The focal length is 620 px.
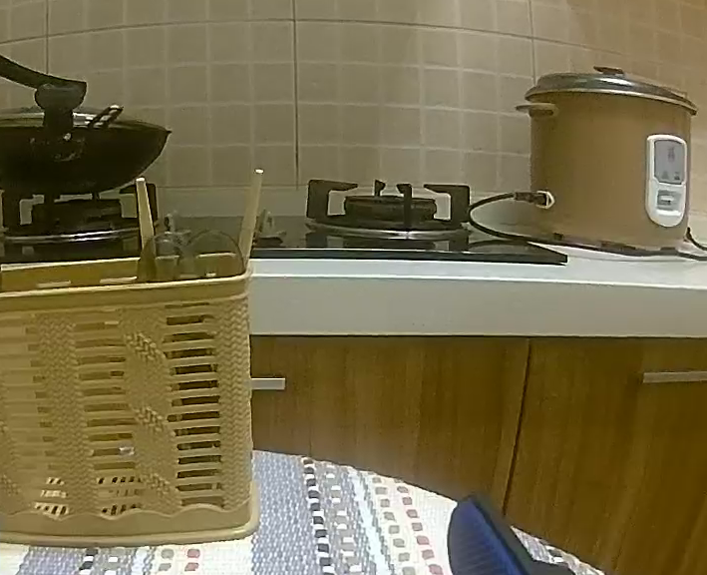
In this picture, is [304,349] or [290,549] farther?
[304,349]

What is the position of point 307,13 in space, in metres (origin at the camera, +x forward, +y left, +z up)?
(1.026, 0.063, 0.491)

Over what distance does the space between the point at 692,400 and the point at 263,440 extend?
468 mm

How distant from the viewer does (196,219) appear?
36.15 inches

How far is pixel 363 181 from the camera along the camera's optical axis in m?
1.10

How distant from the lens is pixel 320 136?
107.1 centimetres

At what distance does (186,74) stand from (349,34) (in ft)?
0.98

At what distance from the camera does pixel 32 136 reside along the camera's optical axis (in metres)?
0.62

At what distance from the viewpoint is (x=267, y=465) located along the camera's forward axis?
39.4cm

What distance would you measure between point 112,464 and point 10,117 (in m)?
0.51

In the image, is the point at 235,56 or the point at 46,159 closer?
the point at 46,159

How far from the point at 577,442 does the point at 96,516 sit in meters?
0.48

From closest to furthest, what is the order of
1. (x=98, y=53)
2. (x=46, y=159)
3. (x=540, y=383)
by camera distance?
(x=540, y=383)
(x=46, y=159)
(x=98, y=53)

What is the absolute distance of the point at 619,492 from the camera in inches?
24.32

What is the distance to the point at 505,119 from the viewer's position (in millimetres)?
1110

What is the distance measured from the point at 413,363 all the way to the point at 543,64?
813mm

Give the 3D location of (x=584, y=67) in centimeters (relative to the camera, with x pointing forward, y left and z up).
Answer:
(111.0, -47.4, 43.4)

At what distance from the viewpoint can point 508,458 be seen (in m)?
0.59

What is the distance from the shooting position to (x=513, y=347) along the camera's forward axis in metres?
0.56

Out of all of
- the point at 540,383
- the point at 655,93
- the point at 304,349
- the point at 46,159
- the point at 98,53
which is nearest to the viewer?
the point at 304,349

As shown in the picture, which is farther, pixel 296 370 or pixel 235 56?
pixel 235 56

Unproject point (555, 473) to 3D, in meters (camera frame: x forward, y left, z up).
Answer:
(0.598, -0.218, -0.185)

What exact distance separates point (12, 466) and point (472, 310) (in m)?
0.38
